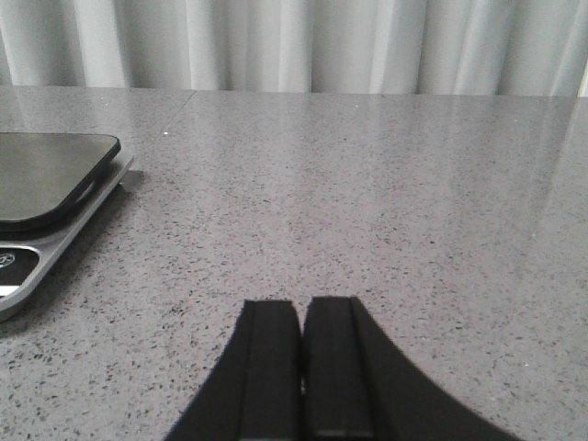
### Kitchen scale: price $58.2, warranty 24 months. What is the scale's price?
$58.2

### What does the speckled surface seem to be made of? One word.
Granite

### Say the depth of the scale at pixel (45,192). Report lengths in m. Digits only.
0.283

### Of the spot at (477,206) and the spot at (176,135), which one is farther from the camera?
spot at (176,135)

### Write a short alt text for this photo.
A dark-topped device with a silver base sits at the left of a mostly empty speckled surface, with dark gripper fingers in the foreground.

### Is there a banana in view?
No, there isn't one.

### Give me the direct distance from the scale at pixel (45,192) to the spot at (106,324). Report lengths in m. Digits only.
0.106

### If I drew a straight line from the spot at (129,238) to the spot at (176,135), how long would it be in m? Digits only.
0.218

